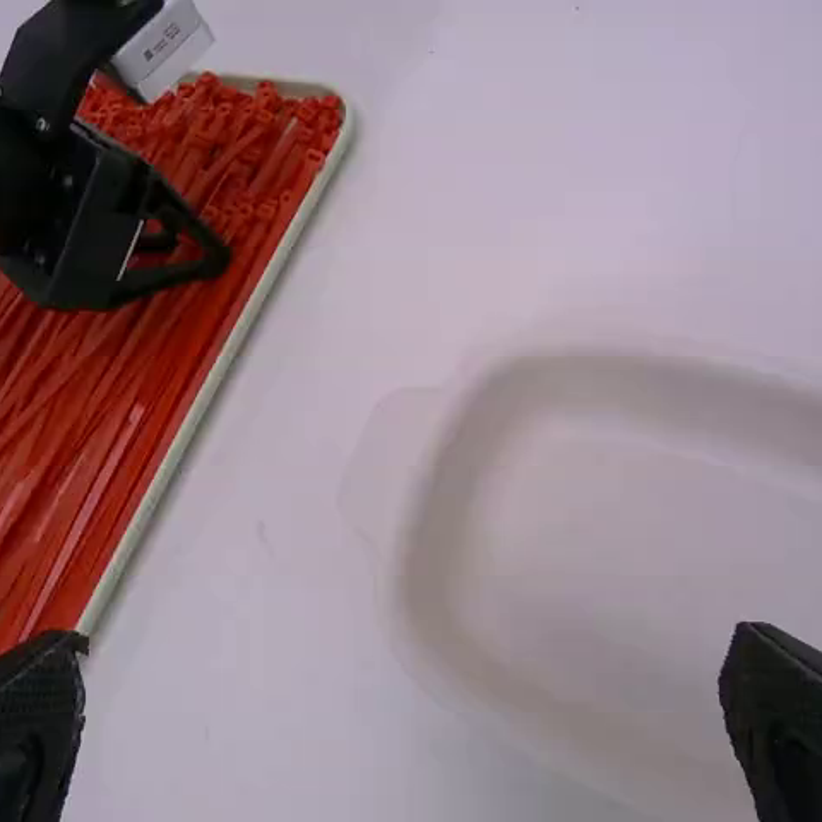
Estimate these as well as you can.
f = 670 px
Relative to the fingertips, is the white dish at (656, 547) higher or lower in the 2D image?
higher

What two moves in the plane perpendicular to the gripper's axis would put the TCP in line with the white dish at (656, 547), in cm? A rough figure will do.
right: 9 centimeters / down: 8 centimeters

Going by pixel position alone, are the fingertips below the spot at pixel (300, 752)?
no

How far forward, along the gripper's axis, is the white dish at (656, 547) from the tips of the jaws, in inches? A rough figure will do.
5 inches

